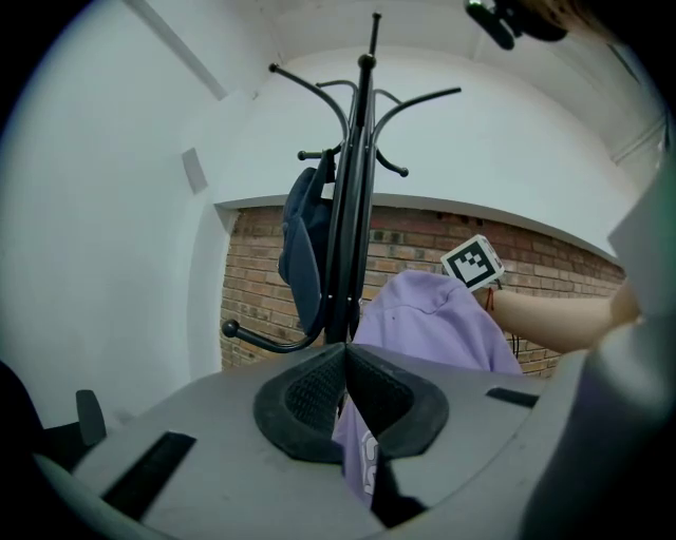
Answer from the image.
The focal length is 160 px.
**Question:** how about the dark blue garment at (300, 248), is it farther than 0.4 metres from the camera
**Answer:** No

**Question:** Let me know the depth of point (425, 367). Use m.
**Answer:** 0.070 metres

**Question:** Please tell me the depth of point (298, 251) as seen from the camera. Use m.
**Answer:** 0.179 metres

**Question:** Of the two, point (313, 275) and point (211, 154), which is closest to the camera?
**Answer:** Point (313, 275)

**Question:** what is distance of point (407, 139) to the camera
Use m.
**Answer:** 0.495 metres

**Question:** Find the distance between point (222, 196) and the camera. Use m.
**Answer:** 0.643 metres

